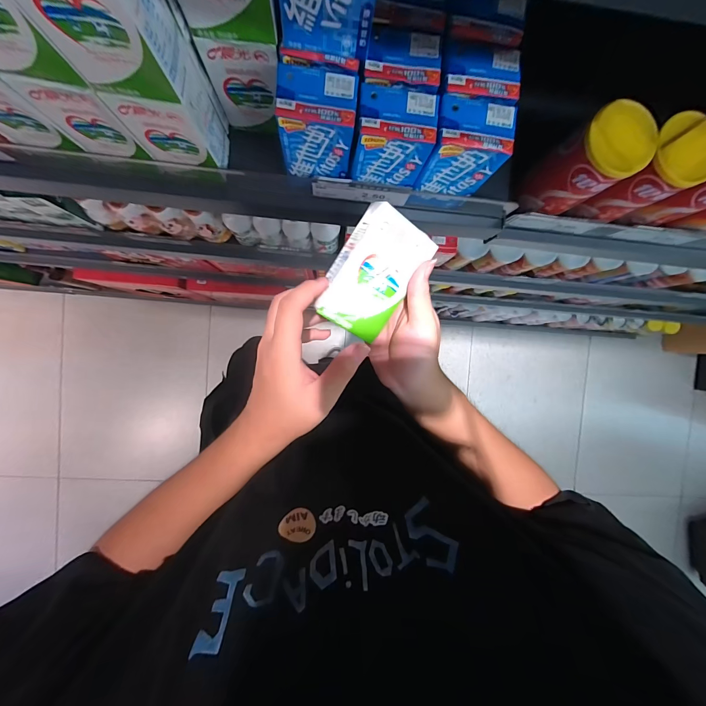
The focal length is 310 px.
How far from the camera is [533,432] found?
1.60 metres

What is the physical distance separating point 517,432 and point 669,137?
1532mm

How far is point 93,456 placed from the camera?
4.976 ft

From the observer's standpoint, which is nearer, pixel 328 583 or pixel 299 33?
pixel 328 583

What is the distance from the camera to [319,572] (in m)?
0.19

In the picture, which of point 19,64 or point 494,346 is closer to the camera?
point 19,64

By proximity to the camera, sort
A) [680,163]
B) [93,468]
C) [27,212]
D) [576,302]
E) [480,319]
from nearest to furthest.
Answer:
[680,163], [27,212], [576,302], [480,319], [93,468]

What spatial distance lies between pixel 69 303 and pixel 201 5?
1.68 m

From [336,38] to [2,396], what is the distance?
2.14 metres

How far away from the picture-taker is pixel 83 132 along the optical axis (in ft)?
0.92

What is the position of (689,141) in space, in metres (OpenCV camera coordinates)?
(0.308, -0.194, 0.287)

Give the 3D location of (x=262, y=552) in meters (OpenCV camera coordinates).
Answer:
(-0.057, 0.126, 0.198)

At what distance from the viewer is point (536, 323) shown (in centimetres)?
131.6

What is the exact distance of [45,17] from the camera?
179 mm

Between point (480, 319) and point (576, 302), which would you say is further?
point (480, 319)

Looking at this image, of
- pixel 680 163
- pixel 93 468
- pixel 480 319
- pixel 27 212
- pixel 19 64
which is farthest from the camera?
pixel 93 468

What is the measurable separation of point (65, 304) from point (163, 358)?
0.46m

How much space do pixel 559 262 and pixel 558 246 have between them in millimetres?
48

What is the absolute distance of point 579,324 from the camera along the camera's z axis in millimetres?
1260

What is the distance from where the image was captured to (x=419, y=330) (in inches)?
10.36

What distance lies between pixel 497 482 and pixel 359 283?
25.6 cm

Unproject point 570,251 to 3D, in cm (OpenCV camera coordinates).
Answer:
(39.7, -18.5, 57.1)

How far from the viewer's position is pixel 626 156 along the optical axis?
0.28 meters
